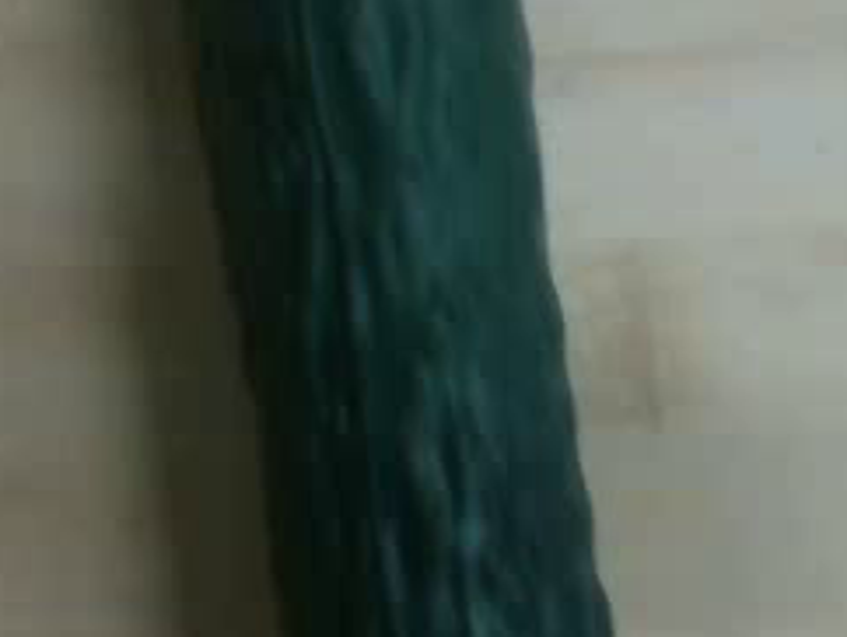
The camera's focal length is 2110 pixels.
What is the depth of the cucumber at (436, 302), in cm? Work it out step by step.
Physical size: about 3.4 cm
Edge pixels: (243, 331), (555, 285)
Apparent size = sqrt((555 - 243)^2 + (331 - 285)^2) = 315 px
Depth = focal length * physical size / apparent size = 2110 * 3.4 / 315 = 22.8 cm
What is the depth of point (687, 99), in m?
0.27
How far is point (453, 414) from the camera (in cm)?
21.7
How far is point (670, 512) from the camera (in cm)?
25.6
